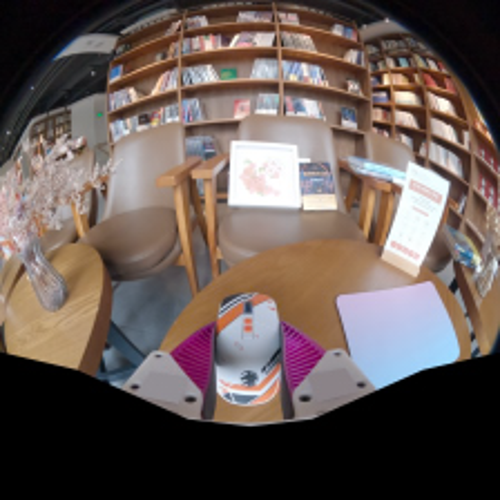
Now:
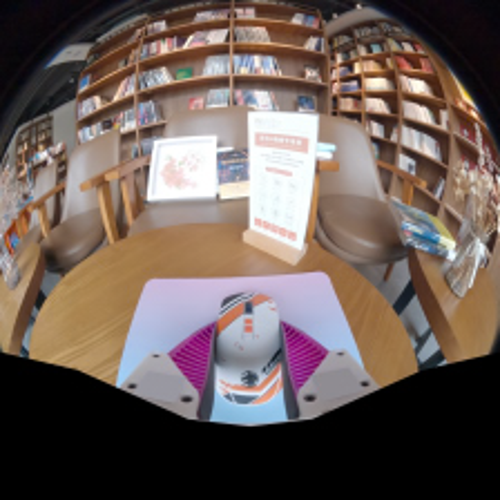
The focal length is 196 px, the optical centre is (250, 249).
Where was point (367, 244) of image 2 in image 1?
[427, 258]
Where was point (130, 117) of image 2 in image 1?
[172, 113]
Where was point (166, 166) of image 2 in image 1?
[245, 170]
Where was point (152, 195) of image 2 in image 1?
[233, 199]
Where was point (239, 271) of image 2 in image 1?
[392, 283]
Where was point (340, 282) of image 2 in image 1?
[438, 288]
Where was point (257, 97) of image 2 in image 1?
[306, 105]
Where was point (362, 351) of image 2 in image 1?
[454, 327]
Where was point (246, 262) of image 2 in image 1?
[392, 276]
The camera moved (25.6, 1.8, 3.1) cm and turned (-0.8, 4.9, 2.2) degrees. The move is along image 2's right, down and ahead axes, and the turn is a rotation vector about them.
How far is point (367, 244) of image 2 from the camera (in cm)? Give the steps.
Same point in image 1: (427, 258)
Lens distortion: too large to triangulate
Estimated depth ≈ 52.1 cm
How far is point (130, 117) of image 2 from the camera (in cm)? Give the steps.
Same point in image 1: (172, 113)
Lens distortion: too large to triangulate
Estimated depth ≈ 120.2 cm
